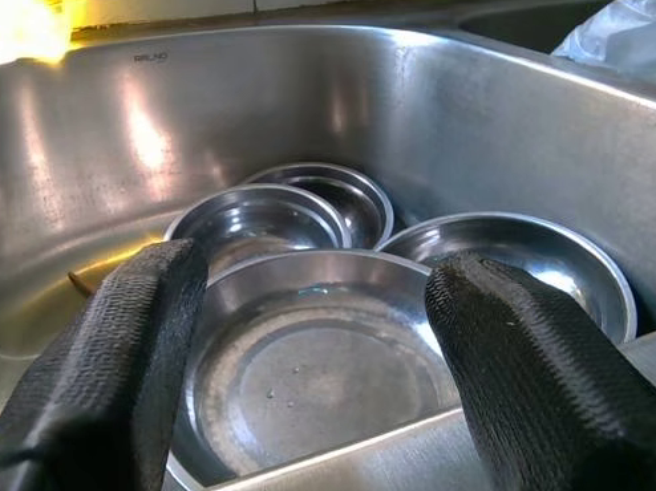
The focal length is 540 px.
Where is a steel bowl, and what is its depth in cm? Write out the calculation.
Location: (557, 255)
Edge pixels: (427, 221), (634, 302)
Span in pixels = sqrt((634 - 427)^2 + (302 - 221)^2) = 222 px
Physical span ≈ 13.3 cm
Depth = focal length * physical span / span in pixels = 540 * 13.3 / 222 = 32.4 cm
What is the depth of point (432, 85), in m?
0.453
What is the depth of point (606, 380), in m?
0.060
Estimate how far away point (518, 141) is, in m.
0.383
